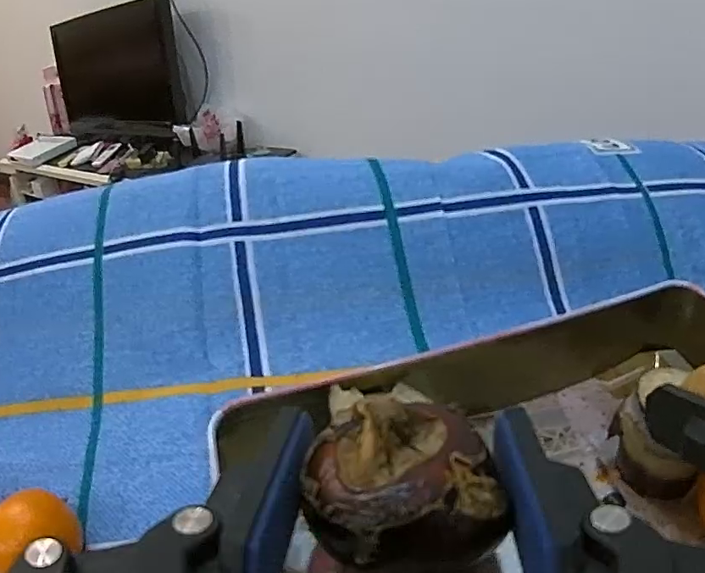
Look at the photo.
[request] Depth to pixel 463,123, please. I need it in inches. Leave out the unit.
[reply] 48.5
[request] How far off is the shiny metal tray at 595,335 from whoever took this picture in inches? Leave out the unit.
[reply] 7.5
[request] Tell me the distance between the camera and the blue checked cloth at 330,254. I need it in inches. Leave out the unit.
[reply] 10.1
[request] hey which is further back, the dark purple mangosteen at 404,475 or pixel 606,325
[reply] pixel 606,325
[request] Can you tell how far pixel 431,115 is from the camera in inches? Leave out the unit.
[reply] 49.8
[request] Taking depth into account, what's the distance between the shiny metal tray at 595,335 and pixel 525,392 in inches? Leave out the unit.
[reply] 1.5
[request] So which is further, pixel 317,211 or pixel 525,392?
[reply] pixel 317,211
